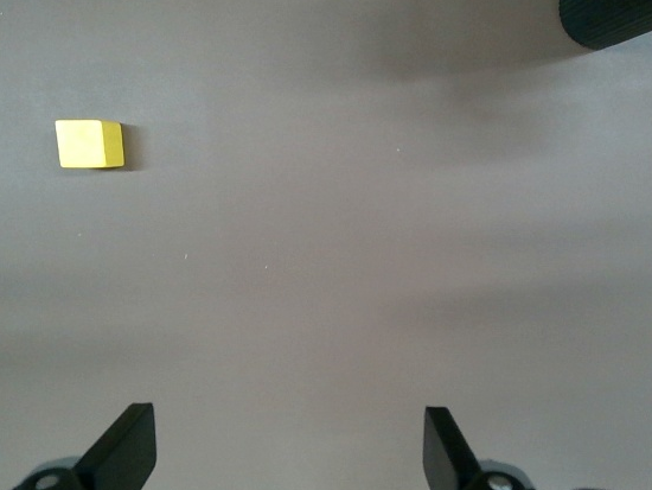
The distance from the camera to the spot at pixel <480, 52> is 0.513 m.
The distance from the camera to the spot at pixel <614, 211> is 0.545 m.
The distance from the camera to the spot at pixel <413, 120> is 0.526 m.
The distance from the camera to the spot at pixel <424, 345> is 0.575 m.
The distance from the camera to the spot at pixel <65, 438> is 0.599 m.
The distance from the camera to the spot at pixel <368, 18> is 0.506 m.
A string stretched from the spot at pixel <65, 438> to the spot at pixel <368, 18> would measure 0.647 m.
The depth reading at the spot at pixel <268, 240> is 0.551 m.
